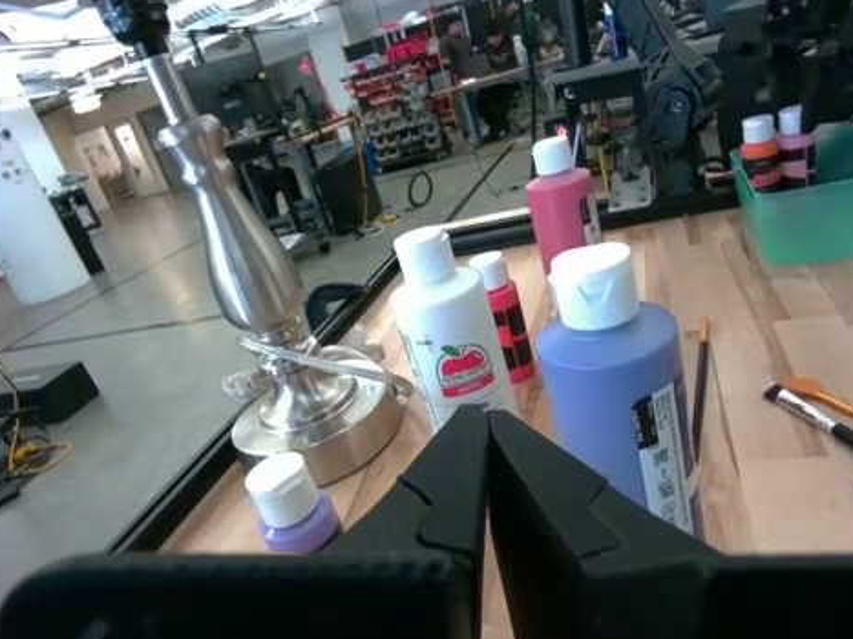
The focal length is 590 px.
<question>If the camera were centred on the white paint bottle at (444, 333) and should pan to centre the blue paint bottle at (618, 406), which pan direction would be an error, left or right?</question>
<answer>Left</answer>
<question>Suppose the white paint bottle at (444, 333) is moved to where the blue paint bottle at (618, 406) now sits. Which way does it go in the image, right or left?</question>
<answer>Right</answer>
